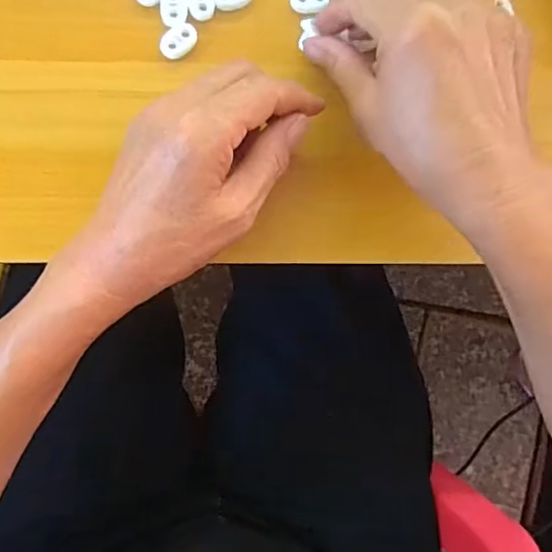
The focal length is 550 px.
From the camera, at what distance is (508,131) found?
0.257m

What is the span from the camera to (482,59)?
0.251m

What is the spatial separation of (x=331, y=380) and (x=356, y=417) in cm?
3.6

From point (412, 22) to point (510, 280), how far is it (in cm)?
12.3

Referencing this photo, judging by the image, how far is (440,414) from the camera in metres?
0.896

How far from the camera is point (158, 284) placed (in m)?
0.257

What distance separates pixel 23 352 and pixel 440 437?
78.0 cm

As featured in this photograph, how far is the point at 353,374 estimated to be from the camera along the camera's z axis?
18.87 inches

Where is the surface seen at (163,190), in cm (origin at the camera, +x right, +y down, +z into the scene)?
(-5.2, -3.9, 24.3)

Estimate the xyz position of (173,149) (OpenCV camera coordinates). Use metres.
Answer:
(-0.046, -0.057, 0.238)

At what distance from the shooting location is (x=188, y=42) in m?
0.303

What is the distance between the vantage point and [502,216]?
254 millimetres

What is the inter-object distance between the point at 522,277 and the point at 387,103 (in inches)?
3.93

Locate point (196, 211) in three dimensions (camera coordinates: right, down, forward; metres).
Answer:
(-0.037, -0.030, 0.245)

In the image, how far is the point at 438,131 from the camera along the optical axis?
250mm

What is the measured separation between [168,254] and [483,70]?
0.162m

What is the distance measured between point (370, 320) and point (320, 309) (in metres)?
0.044

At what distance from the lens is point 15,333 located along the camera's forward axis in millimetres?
244
